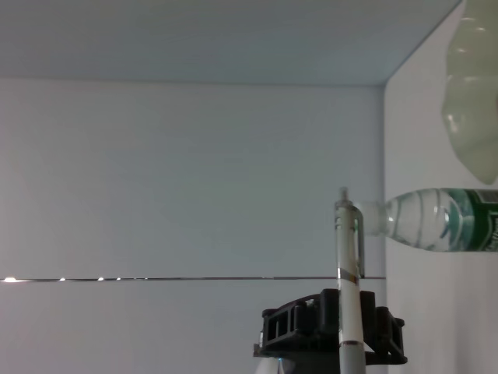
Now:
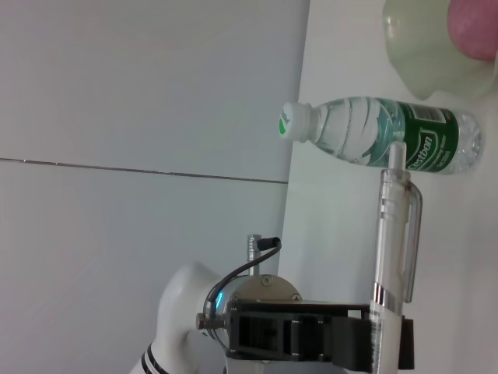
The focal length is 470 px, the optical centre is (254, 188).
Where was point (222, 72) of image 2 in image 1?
[308, 180]
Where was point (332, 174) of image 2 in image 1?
[427, 265]
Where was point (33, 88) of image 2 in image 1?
[151, 215]
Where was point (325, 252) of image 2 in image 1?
[432, 347]
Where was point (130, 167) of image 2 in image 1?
[234, 275]
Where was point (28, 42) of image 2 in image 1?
[146, 178]
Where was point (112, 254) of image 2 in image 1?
[223, 361]
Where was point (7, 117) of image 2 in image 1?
[131, 241]
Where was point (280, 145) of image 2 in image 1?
[373, 241]
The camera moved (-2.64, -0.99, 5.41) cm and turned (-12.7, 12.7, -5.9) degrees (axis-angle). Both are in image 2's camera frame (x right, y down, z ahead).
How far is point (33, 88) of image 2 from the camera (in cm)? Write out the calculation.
Match in image 1: (151, 215)
Lens distortion: small
With the camera's turn undone = (151, 215) rotated by (12.7, -12.7, 5.9) degrees = (35, 90)
Shift in x = 35 − 33 = 2 px, too small to triangulate
Estimated depth ≈ 75.0 cm
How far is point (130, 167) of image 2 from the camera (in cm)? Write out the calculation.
Match in image 1: (234, 275)
Lens distortion: small
With the camera's turn undone = (234, 275) rotated by (12.7, -12.7, 5.9) degrees = (124, 163)
Shift in x = 124 − 130 = -6 px, too small to triangulate
Estimated depth ≈ 80.6 cm
